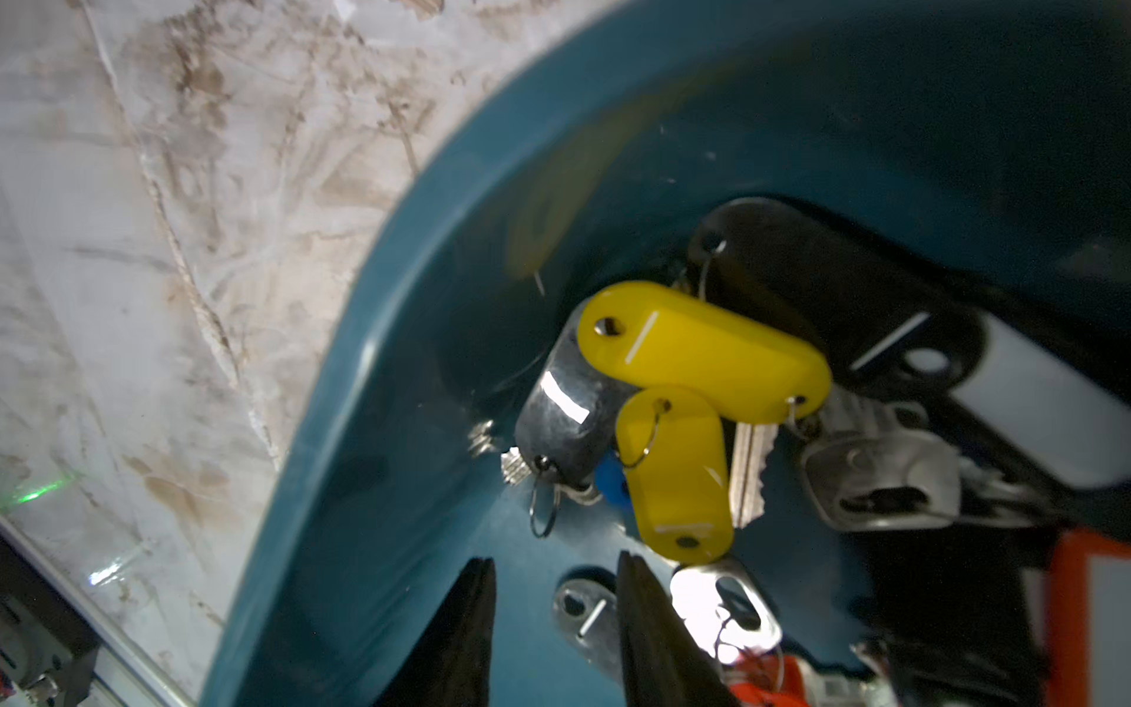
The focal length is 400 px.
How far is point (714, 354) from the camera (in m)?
0.07
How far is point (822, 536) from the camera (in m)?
0.09
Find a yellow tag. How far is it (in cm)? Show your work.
Location: (654, 337)
Edge pixels: (583, 312), (824, 397)
Apparent size = √((824 − 583)² + (397 − 312)²) = 256 px
Real size ≈ 4.8 cm
Depth = focal length × real size / apparent size = 400 × 4.8 / 256 = 7.5 cm
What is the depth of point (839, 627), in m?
0.10
